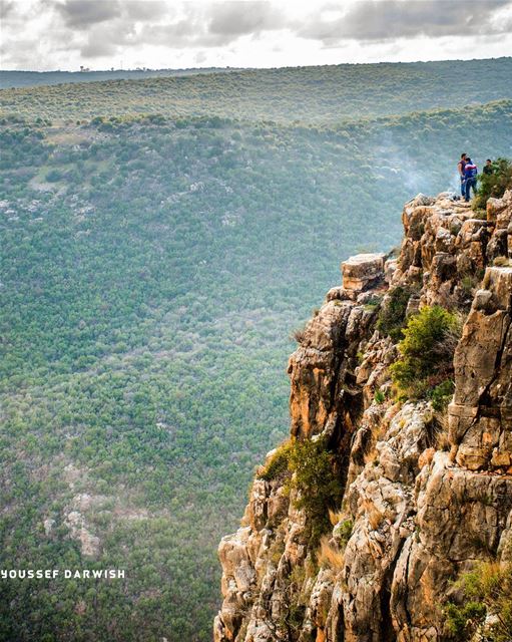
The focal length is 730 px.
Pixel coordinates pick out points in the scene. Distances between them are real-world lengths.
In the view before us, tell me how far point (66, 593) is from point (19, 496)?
13919mm

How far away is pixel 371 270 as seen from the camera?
2794cm

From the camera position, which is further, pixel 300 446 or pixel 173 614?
pixel 173 614

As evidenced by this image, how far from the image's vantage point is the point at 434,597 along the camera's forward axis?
14586 mm

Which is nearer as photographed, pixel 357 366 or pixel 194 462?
pixel 357 366

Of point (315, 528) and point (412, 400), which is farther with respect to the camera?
point (315, 528)

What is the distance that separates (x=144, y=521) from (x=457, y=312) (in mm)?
53733

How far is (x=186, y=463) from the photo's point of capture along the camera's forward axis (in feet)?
251

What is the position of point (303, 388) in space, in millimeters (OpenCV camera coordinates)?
(1644, 2361, 25469)

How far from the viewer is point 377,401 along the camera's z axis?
20.6m

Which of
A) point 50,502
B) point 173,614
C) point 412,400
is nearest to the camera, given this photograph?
point 412,400

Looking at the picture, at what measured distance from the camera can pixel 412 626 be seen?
1501 centimetres

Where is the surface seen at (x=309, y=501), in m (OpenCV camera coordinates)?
(1.71, 5.78, 23.44)

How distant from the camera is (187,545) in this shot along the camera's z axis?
64188mm

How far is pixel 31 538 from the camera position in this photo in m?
64.8

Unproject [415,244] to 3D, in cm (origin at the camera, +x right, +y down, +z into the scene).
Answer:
(530, -255, 2425)

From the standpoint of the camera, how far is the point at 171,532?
65500 millimetres

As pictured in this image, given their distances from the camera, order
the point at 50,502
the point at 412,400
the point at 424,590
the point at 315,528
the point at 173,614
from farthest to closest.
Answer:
1. the point at 50,502
2. the point at 173,614
3. the point at 315,528
4. the point at 412,400
5. the point at 424,590

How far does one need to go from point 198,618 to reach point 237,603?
32.8 m

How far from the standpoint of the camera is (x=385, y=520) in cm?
1659

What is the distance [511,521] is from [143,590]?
5182 centimetres

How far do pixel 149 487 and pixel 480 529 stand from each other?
6096cm

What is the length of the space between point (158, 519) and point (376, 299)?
156ft
